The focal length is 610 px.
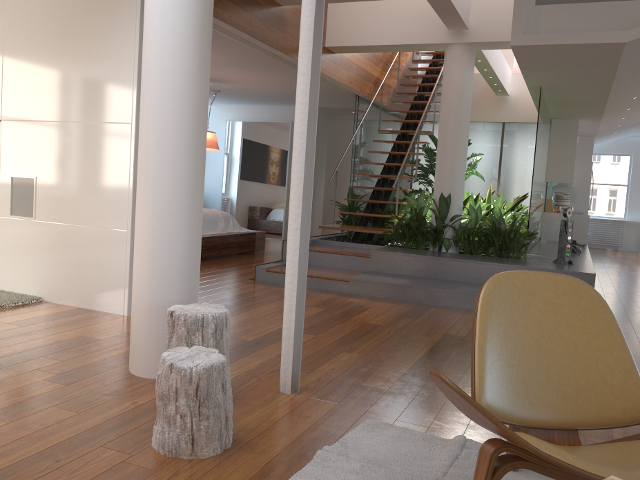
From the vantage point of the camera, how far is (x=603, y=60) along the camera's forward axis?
5470mm

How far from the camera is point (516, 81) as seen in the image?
33.6 feet

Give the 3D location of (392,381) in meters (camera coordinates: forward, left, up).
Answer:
(3.18, -0.38, -0.73)

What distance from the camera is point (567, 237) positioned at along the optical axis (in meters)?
6.11

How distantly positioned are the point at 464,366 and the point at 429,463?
4.58 feet

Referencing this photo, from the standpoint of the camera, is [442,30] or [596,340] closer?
[596,340]

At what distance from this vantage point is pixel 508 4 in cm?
619

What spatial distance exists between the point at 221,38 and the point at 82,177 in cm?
229

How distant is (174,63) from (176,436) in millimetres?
1670

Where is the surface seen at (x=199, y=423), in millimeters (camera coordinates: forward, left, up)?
(2157, 423, -645)

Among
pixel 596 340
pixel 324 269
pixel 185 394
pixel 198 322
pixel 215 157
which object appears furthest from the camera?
pixel 215 157

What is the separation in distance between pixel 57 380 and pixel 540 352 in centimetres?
215

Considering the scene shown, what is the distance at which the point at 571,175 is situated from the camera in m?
9.48

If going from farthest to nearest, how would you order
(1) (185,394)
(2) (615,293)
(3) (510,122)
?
(3) (510,122) > (2) (615,293) > (1) (185,394)

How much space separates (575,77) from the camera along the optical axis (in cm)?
630

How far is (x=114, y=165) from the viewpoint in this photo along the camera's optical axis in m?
4.22

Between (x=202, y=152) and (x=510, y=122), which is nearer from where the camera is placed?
(x=202, y=152)

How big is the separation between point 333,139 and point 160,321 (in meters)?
9.21

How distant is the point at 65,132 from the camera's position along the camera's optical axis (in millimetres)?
4373

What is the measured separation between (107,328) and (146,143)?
1.50m

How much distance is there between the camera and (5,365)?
9.90 ft

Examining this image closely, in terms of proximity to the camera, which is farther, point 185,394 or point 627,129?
point 627,129

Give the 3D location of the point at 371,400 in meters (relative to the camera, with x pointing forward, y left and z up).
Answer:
(2.88, -0.24, -0.75)
